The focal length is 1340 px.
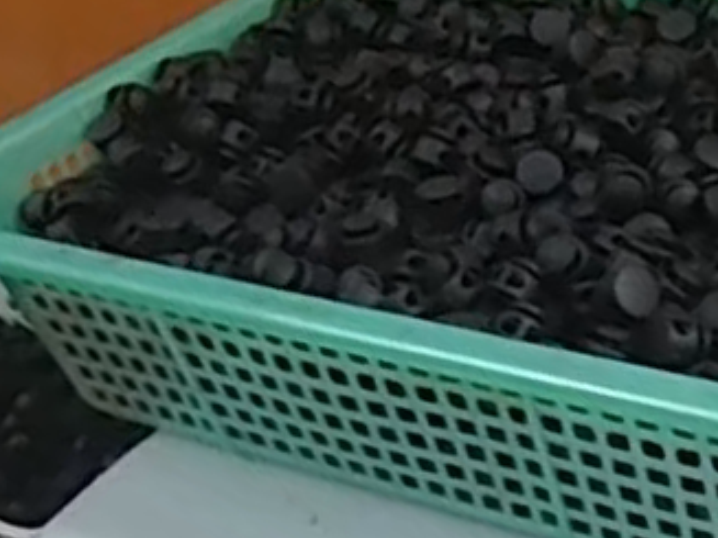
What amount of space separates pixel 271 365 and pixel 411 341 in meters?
0.073

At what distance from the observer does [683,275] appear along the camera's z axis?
1.343 ft

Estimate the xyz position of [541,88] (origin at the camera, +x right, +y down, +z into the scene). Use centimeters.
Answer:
(7.4, -7.3, 54.2)

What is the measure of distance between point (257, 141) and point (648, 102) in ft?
0.524

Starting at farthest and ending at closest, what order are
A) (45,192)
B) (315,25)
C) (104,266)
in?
(315,25) > (45,192) > (104,266)

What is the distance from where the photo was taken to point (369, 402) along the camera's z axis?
16.85 inches

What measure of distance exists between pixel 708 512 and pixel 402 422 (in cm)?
10.5

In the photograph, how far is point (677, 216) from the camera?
451mm

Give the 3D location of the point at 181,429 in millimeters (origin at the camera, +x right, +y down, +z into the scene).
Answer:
(-66, 61, 521)

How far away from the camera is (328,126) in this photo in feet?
1.794

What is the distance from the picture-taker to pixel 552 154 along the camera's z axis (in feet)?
1.604

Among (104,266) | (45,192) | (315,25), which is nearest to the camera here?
(104,266)

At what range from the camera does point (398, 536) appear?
451 mm

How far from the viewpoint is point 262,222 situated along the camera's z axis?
1.678 feet

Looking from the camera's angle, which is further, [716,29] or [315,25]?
[315,25]

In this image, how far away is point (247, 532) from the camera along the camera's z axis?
466 mm

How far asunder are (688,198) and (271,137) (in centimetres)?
18.3

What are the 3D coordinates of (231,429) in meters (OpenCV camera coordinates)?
(-0.045, 0.058, 0.492)

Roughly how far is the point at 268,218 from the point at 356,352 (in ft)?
0.378

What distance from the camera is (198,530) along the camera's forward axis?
1.536 ft

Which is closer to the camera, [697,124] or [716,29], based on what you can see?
[697,124]

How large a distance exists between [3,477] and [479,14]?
38.4cm

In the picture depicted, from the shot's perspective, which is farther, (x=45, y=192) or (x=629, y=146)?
(x=45, y=192)
